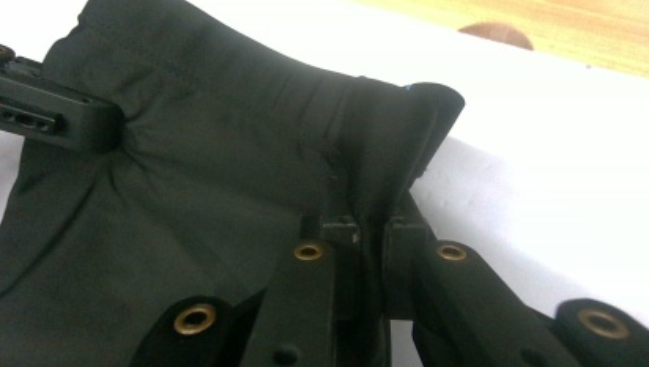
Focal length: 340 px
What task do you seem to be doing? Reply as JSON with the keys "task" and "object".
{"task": "handling or folding fabric", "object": "dark garment"}
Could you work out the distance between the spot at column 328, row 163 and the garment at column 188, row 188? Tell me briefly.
Looks like 66 mm.
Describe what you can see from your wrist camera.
A dark piece of fabric with a gathered, elastic-looking edge lies on a white surface, with a strip of wood-like surface showing at the top right. Black gripper fingers with brass-coloured fittings reach in from the bottom and are at a fold of the fabric. Another black gripper-like part touches the fabric from the left.
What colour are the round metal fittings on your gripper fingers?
Brass or gold
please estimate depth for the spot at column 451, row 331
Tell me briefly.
Depth: 55 mm.
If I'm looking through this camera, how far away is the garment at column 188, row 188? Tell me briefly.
The garment at column 188, row 188 sits about 156 mm away.
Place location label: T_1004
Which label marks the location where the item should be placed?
The item should be placed at the location labelled T_1004.
